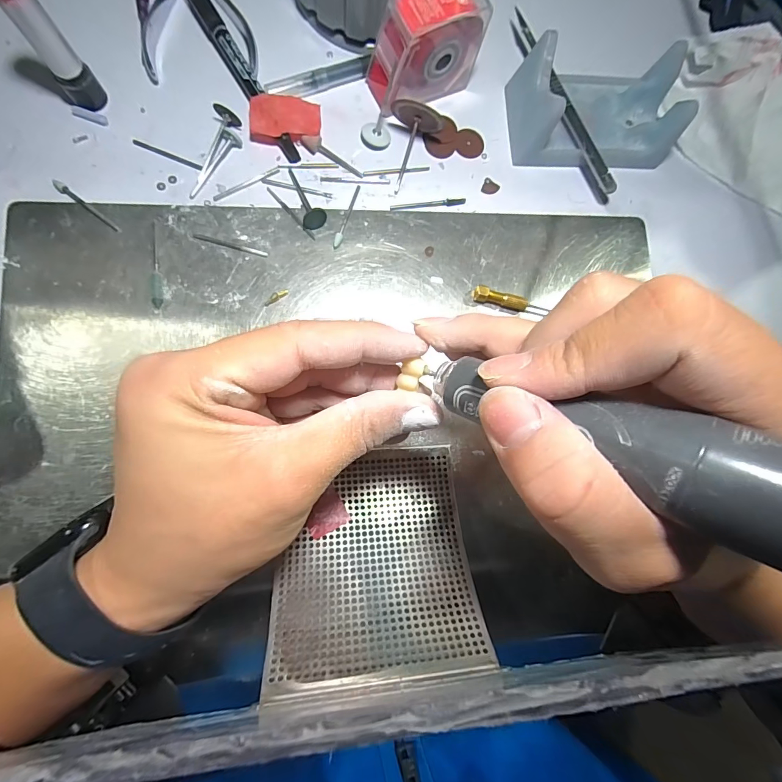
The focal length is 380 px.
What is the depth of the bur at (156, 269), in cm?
22.0
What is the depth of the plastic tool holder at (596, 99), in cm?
24.8
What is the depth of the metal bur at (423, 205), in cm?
24.6
